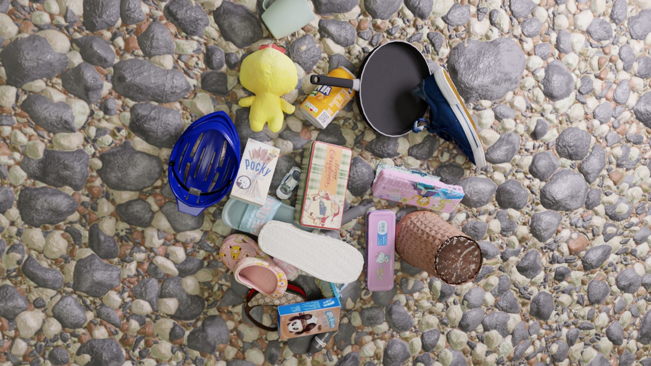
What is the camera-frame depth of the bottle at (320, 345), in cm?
121.1
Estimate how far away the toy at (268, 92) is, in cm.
107.0
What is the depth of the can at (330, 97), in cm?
110.7
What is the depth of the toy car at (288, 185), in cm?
114.3
